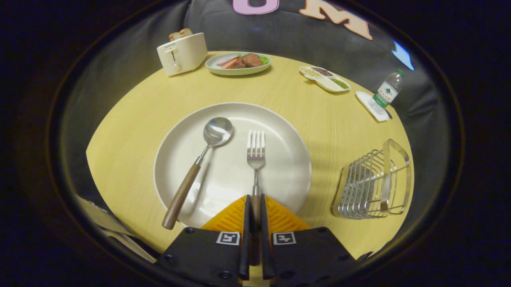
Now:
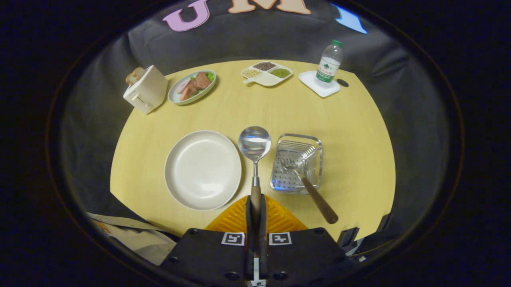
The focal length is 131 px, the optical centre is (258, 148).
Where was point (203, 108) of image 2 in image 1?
[248, 86]
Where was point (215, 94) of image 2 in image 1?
[266, 77]
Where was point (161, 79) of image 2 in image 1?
[203, 48]
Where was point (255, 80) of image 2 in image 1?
[316, 80]
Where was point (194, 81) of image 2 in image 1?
[243, 57]
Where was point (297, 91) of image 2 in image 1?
[353, 106]
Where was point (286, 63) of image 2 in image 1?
[340, 77]
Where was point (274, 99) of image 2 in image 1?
[335, 105]
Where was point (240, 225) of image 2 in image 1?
on the gripper
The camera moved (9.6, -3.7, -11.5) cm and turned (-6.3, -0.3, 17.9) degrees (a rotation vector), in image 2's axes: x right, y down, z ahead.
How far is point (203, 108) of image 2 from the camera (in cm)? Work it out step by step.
In image 1: (248, 86)
Lens distortion: too large to triangulate
Depth by eye ≈ 37.4 cm
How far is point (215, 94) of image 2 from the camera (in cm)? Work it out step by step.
In image 1: (266, 77)
Lens distortion: too large to triangulate
Depth by eye ≈ 39.7 cm
